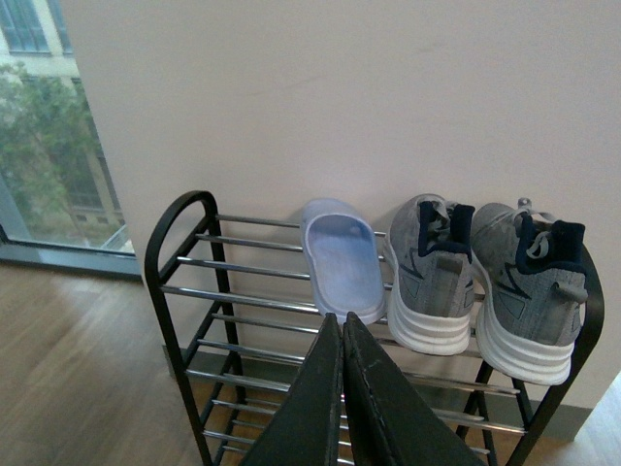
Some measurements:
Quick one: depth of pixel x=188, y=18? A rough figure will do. 50 centimetres
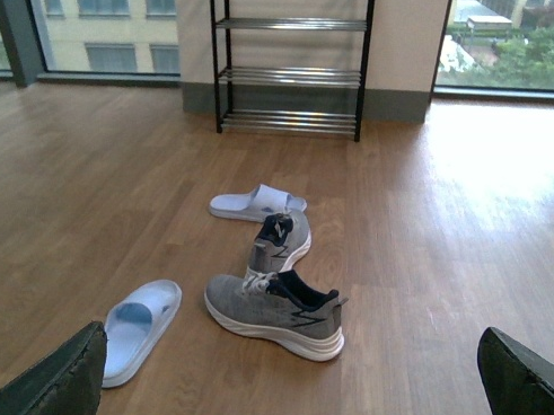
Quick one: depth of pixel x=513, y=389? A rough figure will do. 9 centimetres
